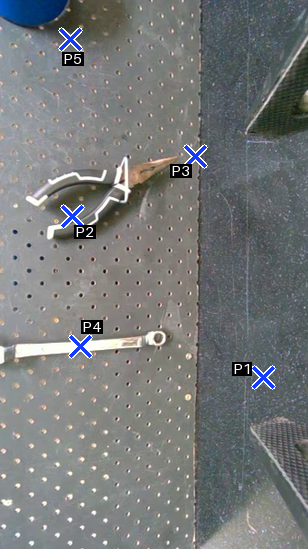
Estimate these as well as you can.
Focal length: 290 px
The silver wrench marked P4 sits 0.31 m from the camera.
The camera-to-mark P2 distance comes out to 0.31 m.
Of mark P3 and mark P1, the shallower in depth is mark P1.
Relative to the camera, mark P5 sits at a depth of 0.31 m.
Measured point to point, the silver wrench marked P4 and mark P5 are 0.32 m apart.
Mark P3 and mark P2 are 0.17 m apart.
